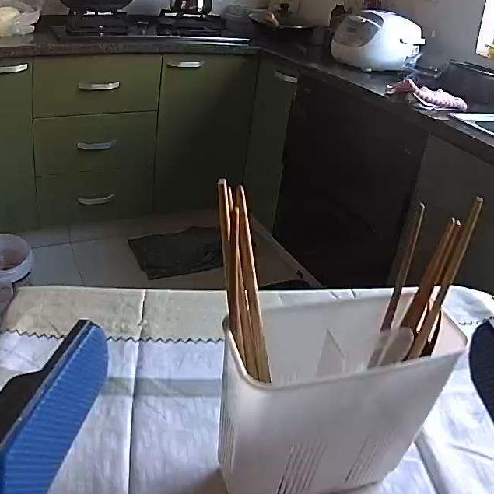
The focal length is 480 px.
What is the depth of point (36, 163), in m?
1.530
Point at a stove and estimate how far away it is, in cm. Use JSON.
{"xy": [72, 27], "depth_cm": 159.2}
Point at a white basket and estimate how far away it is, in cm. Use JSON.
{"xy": [319, 431], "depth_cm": 25.6}
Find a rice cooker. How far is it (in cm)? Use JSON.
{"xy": [370, 41], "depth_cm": 153.0}
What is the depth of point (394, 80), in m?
1.510
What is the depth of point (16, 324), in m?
0.416
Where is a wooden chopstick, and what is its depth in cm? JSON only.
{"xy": [422, 329], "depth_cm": 29.5}
